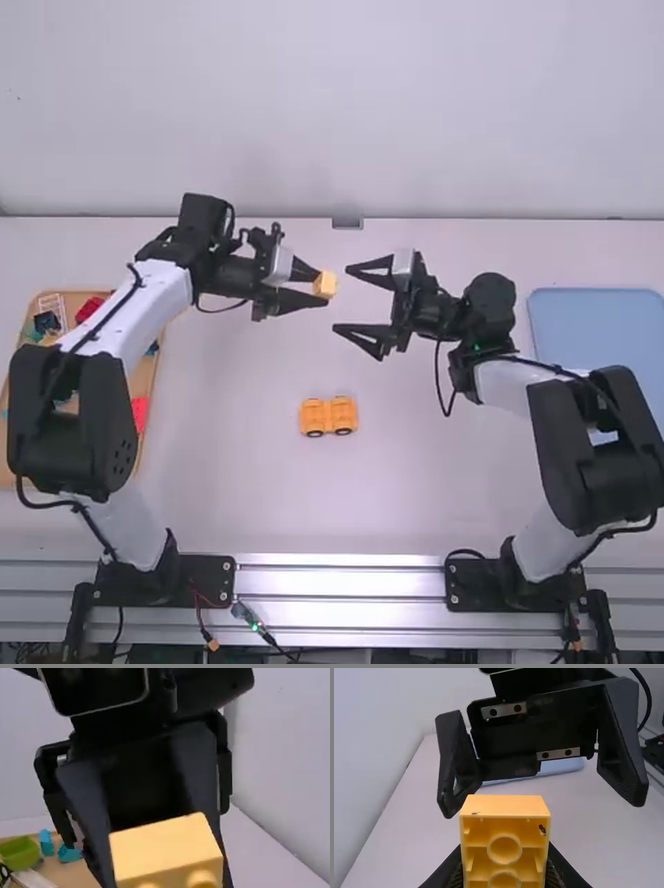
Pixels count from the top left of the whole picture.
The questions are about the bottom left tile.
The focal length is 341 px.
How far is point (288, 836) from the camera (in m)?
0.666
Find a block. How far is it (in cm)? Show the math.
Position in the image: (170, 868)
Edges: (118, 887), (222, 861)
Size in the image = √((222 − 118)² + (887 − 861)²) = 107 px
Real size ≈ 3.2 cm
Depth = focal length × real size / size in the image = 341 × 3.2 / 107 = 10.2 cm
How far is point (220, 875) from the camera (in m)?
0.104
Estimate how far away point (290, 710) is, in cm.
61.7
